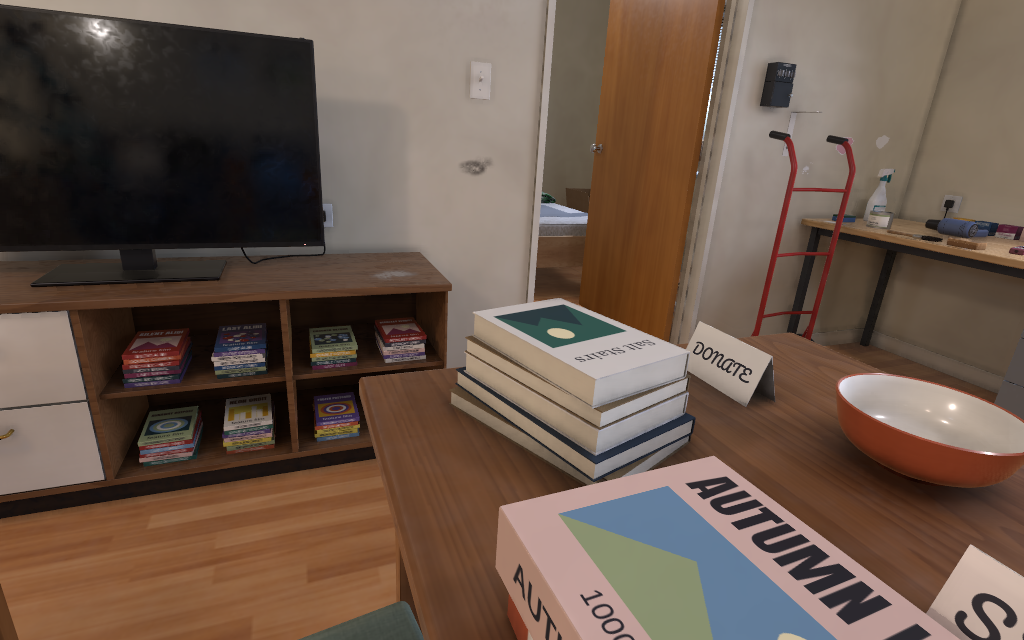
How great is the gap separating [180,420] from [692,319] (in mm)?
2226

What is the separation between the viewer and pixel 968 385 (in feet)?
8.966

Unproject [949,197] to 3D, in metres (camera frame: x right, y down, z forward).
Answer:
(2.279, -0.638, 2.789)

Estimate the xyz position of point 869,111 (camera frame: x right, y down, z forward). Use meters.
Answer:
(1.806, -1.053, 2.704)

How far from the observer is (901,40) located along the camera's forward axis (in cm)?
262.9

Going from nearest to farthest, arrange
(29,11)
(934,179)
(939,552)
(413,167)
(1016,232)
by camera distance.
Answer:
1. (939,552)
2. (29,11)
3. (413,167)
4. (1016,232)
5. (934,179)

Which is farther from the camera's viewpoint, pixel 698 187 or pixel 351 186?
pixel 698 187

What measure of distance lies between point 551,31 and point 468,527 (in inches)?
77.80

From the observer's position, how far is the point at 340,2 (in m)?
1.724

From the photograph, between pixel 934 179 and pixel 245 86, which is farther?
pixel 934 179

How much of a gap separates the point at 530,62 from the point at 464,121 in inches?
13.22

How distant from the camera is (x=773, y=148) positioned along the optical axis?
8.390 ft

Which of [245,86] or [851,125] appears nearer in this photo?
[245,86]

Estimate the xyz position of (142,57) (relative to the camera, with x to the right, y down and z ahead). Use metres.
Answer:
(-0.971, -0.690, 1.406)

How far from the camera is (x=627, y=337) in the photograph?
0.594 meters

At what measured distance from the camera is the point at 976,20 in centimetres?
263.6

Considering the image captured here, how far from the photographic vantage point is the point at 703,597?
282 mm

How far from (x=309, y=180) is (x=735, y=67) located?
1.861 meters

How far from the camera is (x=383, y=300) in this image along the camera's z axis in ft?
6.811

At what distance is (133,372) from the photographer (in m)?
1.479

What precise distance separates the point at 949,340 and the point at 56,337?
3.778m

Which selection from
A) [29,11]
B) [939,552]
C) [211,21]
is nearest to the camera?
[939,552]

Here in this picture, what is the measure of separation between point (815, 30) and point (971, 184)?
116.7 cm
